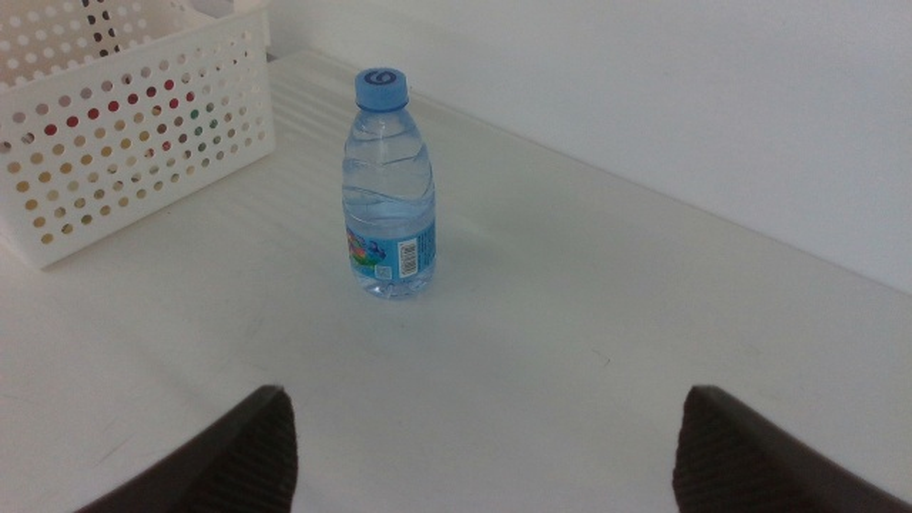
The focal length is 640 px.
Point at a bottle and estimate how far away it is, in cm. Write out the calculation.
Pixel: (388, 177)
Edges: (344, 184), (433, 181)
Size in the image = √((433 - 344)² + (184 - 181)²) = 89 px
Actual size ≈ 5.9 cm
Depth = focal length × actual size / size in the image = 640 × 5.9 / 89 = 42.4 cm
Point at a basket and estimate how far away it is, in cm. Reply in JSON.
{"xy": [137, 106], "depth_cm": 49.6}
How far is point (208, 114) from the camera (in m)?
0.56
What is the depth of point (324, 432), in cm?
40.0
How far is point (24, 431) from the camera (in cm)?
39.3
